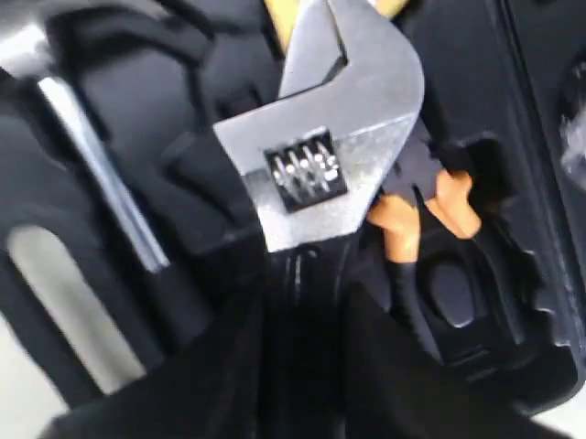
Q1. How far is it from point (491, 229) over to point (66, 296)?
1: 90 millimeters 2: 184 millimeters
A1. 2

Q2. Need the closer of point (202, 48) and point (396, 354) to the camera.
1: point (202, 48) 2: point (396, 354)
A2. 2

Q3. Find the distance between point (395, 206) and point (396, 354).
1: 187 millimeters 2: 118 millimeters
A3. 2

